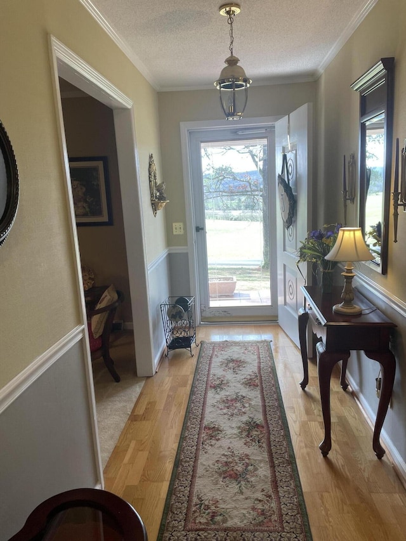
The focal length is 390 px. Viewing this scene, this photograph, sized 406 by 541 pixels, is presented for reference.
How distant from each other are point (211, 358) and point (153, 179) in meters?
1.68

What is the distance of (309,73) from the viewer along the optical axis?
12.0 ft

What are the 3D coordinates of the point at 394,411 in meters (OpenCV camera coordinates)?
(1.01, 0.74, 2.05)

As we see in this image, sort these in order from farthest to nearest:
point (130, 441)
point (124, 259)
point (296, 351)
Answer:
point (124, 259) → point (296, 351) → point (130, 441)

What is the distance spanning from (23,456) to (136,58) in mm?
2742

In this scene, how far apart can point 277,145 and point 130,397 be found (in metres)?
2.62

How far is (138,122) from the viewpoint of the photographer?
306 cm

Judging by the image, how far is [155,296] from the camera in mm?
3494

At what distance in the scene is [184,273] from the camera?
4.24 m

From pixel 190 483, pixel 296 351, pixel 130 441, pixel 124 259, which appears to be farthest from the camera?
pixel 124 259

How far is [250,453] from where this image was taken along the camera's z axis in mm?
2229

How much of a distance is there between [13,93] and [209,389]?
91.8 inches

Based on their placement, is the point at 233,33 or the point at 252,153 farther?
the point at 252,153

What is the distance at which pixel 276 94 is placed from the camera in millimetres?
3830

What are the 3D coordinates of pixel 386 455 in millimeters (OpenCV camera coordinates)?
(995, 1000, 2113)

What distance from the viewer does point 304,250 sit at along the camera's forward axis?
108 inches

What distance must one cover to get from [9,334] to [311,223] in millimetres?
2551

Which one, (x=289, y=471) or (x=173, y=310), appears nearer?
(x=289, y=471)

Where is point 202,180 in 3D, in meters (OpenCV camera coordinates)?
(-0.01, -0.97, 4.19)

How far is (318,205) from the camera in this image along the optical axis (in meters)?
3.61

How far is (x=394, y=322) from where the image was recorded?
6.57 ft

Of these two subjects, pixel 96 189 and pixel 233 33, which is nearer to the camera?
pixel 233 33

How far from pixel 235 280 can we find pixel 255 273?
234 mm
